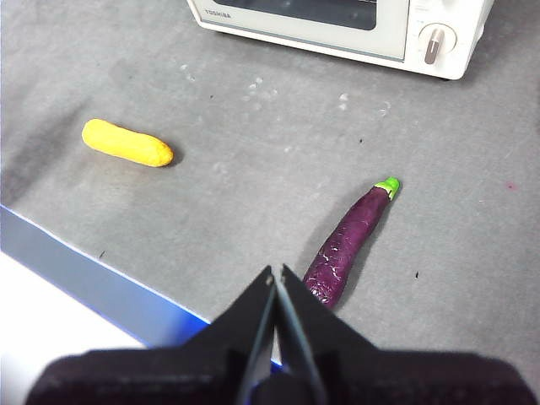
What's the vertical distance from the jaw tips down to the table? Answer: About 9.8 inches.
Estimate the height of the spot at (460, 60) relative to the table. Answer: About 2.1 inches.
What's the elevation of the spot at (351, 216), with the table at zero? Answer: About 1.2 inches.
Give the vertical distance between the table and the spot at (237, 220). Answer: About 0.0 inches.
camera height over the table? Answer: About 14.9 inches.
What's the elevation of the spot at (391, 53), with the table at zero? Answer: About 1.8 inches.
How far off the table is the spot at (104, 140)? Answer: About 1.3 inches.
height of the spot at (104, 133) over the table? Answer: About 1.4 inches.
